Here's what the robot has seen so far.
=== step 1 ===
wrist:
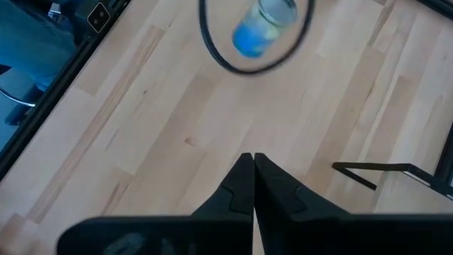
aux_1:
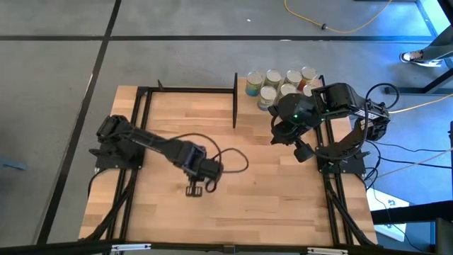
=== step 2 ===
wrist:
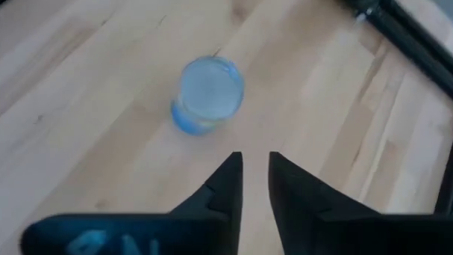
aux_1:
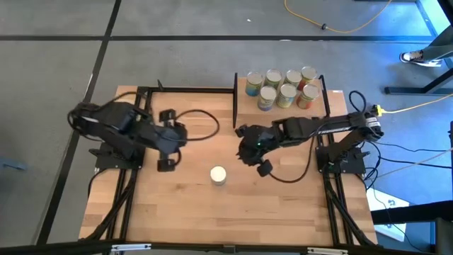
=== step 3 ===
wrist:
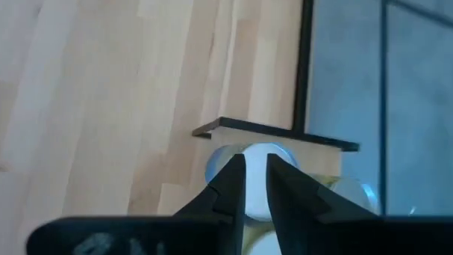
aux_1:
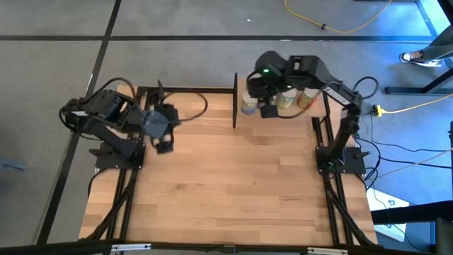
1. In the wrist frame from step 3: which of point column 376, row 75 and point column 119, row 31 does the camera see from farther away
point column 376, row 75
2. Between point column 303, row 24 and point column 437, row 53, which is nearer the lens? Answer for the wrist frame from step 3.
point column 303, row 24
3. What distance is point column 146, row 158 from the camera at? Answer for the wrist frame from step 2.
30.5 centimeters
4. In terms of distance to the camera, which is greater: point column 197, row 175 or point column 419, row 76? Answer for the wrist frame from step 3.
point column 419, row 76
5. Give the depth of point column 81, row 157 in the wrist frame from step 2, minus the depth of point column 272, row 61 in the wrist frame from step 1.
-21.3 centimeters
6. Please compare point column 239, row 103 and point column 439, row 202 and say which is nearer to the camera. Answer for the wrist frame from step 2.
point column 239, row 103
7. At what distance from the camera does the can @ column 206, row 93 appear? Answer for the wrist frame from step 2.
24.5 centimeters
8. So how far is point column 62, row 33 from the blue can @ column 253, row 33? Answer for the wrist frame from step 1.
40.0 centimeters
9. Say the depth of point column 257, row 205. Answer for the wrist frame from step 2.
33.7 centimeters
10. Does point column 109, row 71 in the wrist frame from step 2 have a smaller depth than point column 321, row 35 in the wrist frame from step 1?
yes
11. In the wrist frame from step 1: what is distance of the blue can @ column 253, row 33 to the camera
39.0 centimeters
